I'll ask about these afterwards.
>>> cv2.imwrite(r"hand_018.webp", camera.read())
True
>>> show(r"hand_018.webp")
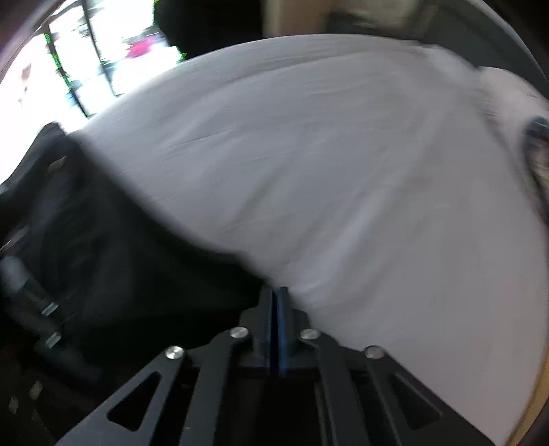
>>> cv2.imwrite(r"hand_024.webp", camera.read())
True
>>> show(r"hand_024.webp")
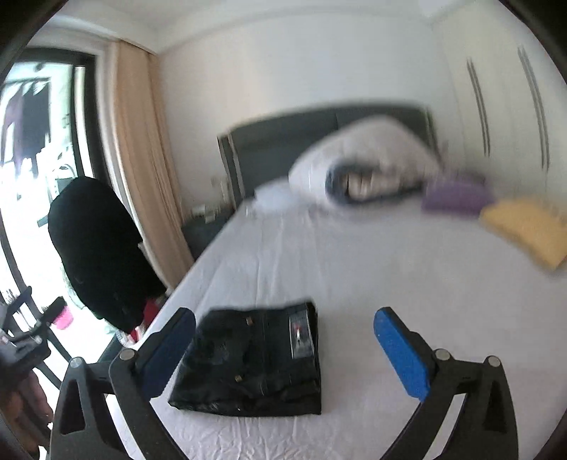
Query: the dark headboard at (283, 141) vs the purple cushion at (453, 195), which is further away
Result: The dark headboard.
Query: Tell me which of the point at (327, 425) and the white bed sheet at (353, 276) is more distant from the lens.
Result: The white bed sheet at (353, 276).
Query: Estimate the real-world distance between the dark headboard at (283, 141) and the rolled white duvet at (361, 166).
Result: Approx. 1168 millimetres.
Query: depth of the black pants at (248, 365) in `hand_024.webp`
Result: Approx. 306 millimetres.
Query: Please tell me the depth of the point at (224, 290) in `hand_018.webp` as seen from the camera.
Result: Approx. 119 millimetres.
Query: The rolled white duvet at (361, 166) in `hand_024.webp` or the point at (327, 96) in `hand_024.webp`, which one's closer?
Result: The rolled white duvet at (361, 166) in `hand_024.webp`.
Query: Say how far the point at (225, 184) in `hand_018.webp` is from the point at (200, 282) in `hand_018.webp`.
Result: Approx. 68 millimetres.
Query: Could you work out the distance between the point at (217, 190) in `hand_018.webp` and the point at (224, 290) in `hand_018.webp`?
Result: Approx. 67 millimetres.
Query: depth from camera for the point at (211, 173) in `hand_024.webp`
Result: Approx. 2093 millimetres.
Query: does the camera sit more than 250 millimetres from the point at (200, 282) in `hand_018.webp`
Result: No.
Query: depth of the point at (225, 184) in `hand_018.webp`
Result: Approx. 141 millimetres.
